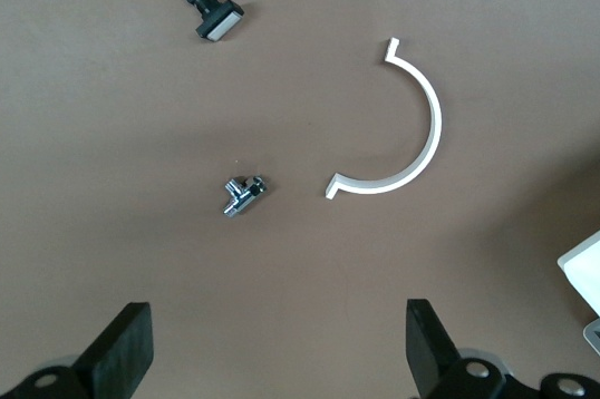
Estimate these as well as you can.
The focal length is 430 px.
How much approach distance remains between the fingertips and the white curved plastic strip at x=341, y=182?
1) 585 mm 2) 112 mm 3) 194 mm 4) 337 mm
4) 337 mm
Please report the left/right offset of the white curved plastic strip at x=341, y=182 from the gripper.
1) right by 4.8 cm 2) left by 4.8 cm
1) right by 4.8 cm
